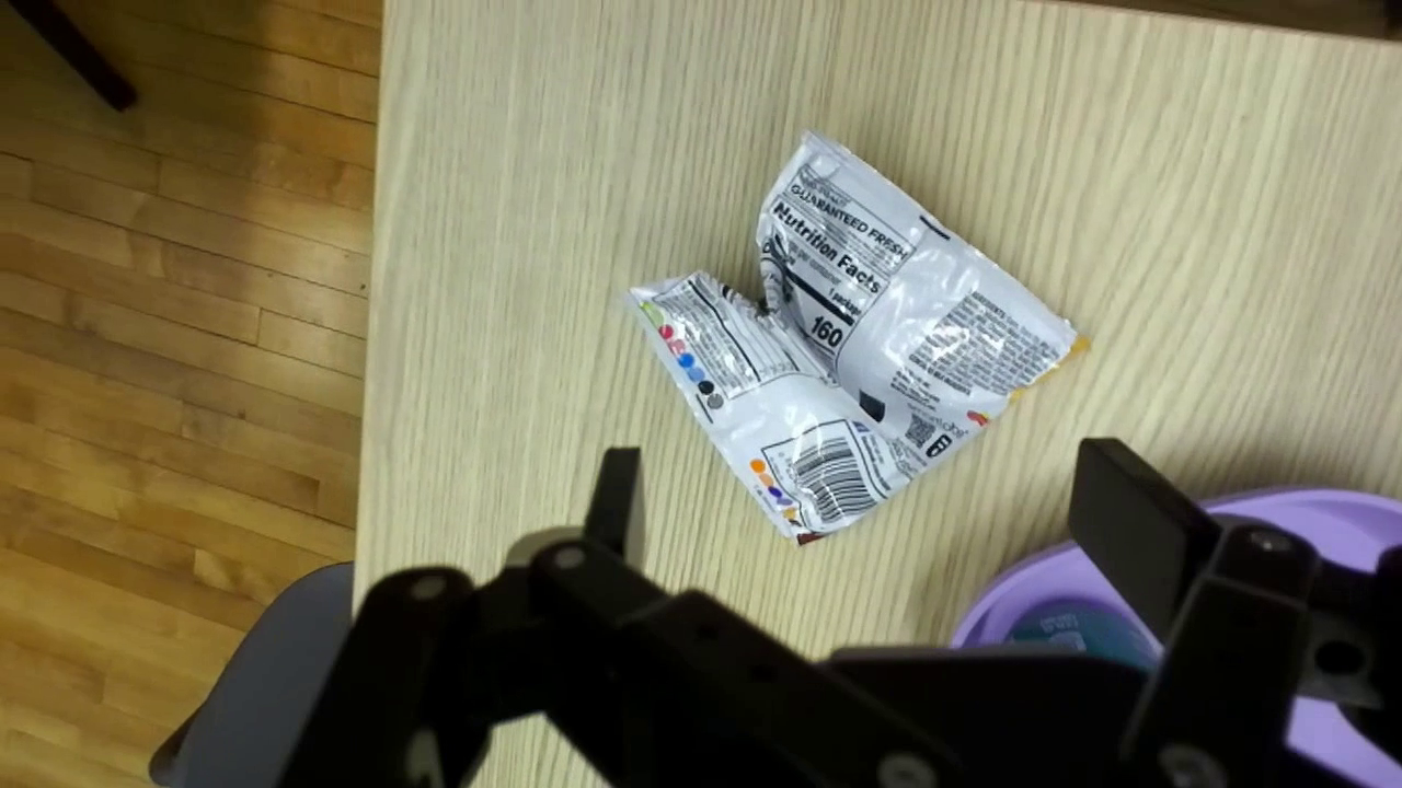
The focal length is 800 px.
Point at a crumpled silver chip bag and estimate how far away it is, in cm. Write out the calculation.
Position in the image: (909, 317)
Edges: (710, 437), (952, 233)
Apparent span = sqrt((952 - 710)^2 + (437 - 233)^2) = 317 px
Real span: about 11.0 cm
Depth = focal length * real span / apparent span = 800 * 11.0 / 317 = 27.8 cm
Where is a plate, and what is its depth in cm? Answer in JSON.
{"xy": [1314, 509], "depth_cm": 27.5}
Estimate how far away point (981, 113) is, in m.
0.273
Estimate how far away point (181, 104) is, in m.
1.112
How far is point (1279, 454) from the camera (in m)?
0.280
